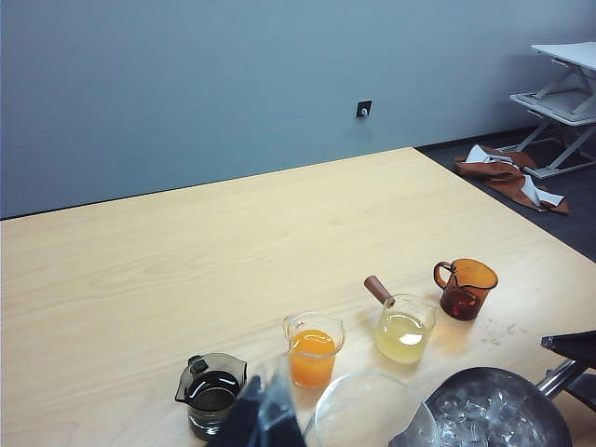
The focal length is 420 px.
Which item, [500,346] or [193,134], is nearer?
[500,346]

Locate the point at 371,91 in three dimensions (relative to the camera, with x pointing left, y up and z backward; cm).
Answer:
(-36.0, 73.6, -234.2)

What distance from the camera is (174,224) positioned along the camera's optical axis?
26.12 inches

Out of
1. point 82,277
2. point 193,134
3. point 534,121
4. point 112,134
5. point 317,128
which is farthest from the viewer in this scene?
point 534,121

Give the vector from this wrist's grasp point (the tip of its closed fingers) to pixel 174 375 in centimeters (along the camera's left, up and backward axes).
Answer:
(13.0, -12.3, -35.6)

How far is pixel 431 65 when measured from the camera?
96.98 inches

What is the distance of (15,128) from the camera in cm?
153.4

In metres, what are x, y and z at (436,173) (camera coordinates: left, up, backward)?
(-0.278, 0.109, -0.903)

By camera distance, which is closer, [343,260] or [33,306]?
[33,306]

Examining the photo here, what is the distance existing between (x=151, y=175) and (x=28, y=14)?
2.444ft

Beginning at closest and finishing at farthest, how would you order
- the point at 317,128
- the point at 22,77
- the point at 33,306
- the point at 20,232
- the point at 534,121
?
1. the point at 33,306
2. the point at 20,232
3. the point at 22,77
4. the point at 317,128
5. the point at 534,121

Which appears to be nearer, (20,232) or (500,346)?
(500,346)

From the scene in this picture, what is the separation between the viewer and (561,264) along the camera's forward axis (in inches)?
27.10

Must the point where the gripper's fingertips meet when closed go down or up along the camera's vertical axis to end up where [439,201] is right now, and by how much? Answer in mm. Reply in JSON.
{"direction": "up", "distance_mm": 82}

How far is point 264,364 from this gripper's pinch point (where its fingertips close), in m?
0.399

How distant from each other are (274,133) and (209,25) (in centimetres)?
60.7

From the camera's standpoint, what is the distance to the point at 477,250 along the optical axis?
693 millimetres

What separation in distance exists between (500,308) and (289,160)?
5.882 ft

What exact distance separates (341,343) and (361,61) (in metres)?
2.015

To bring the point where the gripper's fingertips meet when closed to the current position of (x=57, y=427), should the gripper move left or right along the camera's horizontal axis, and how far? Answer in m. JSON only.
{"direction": "left", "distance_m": 0.222}

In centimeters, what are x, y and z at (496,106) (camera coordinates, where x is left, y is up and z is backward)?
(-133.7, 82.8, -297.8)

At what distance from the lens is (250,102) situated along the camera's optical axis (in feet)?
6.467

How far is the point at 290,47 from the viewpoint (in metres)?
1.933

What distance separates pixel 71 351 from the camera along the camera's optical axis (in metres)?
0.462

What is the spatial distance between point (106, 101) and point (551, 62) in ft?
9.529

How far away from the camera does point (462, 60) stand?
8.386 feet

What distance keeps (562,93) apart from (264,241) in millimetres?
3164
